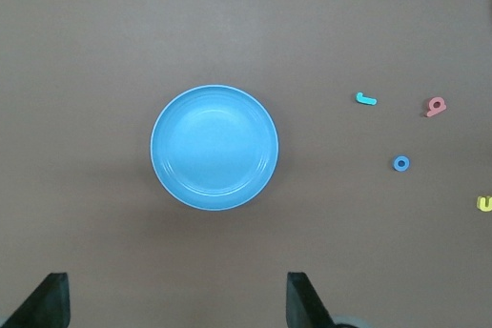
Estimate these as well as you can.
Where does the blue plate near (215, 135) lie vertically with respect to the gripper's line of approach, according to the wrist camera?
[a] 3.2 centimeters down [b] 3.2 centimeters up
b
What is the projected distance from the fingertips to the blue plate near (215, 135) along the approach direction?
[a] 30.0 centimeters [b] 21.1 centimeters [c] 42.7 centimeters [d] 60.6 centimeters
c
